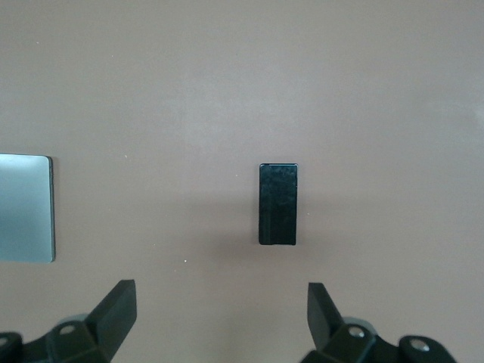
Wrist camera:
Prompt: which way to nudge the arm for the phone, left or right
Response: I'm going with right.

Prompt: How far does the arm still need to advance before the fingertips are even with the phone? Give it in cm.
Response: It's 38.4 cm.

